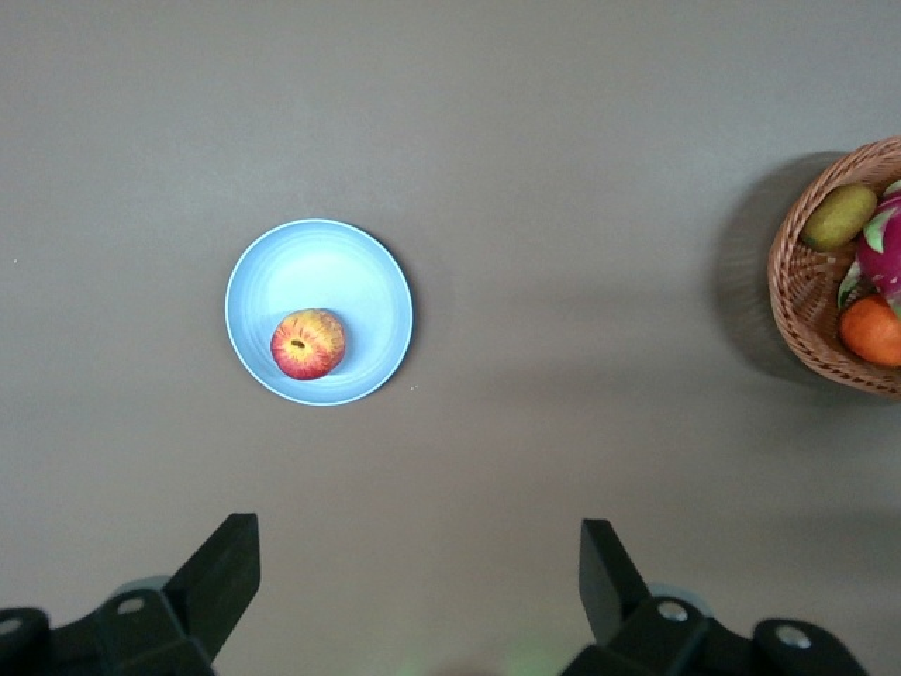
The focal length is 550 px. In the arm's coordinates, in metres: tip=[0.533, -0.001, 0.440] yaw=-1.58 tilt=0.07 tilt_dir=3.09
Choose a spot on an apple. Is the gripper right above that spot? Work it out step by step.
Apple: pixel (307, 338)
Spot straight below the gripper: (447, 338)
Error right in the picture ≈ -0.136 m
Error up in the picture ≈ 0.013 m
Picture right, in the arm's axes = (cos(yaw), sin(yaw)) = (cos(-1.58), sin(-1.58)) = (-0.009, -1.000)
Picture up, in the arm's axes = (-sin(yaw), cos(yaw)) = (1.000, -0.009)
Move = error right × picture right + error up × picture up = -0.136 × (-0.009, -1.000) + 0.013 × (1.000, -0.009) = (0.014, 0.136) m
Goal = tip + move = (0.533, -0.001) + (0.014, 0.136) = (0.547, 0.135) m
Length of the move = √(0.014² + 0.136²) = 0.137 m
Lined up (within 0.02 m)? 0.137 ≥ 0.02, so no
